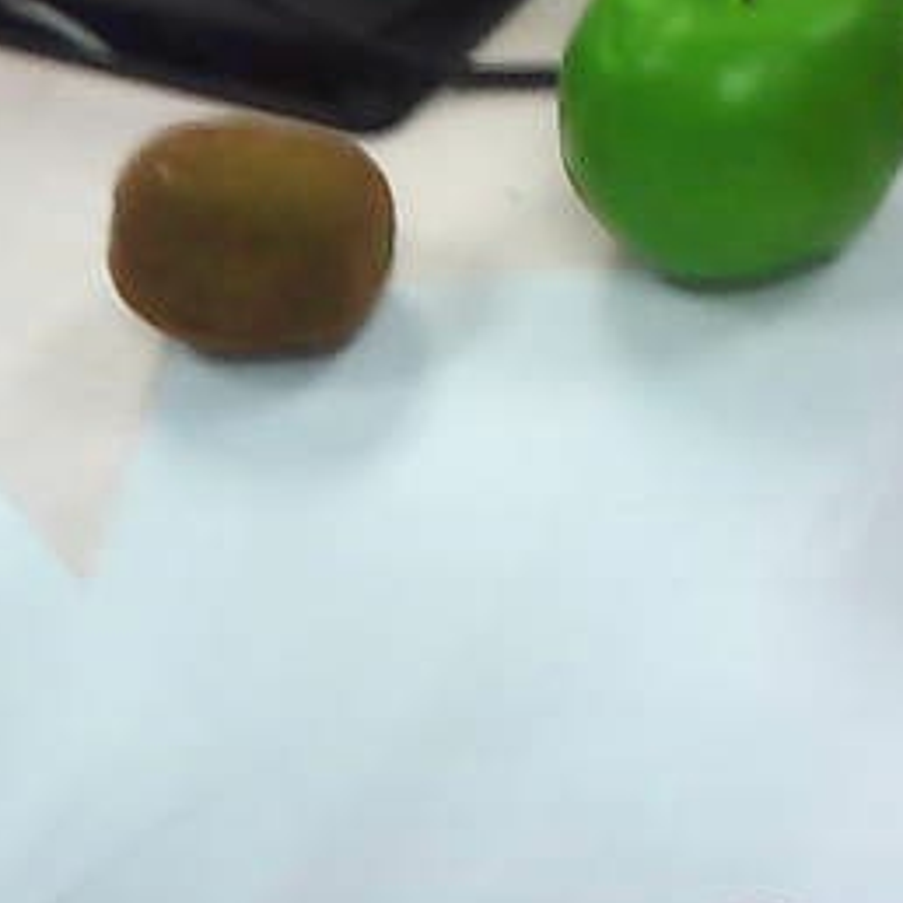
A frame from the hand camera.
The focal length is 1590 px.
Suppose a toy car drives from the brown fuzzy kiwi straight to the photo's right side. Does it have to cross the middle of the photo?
yes

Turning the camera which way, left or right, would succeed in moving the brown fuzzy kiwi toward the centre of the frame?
left

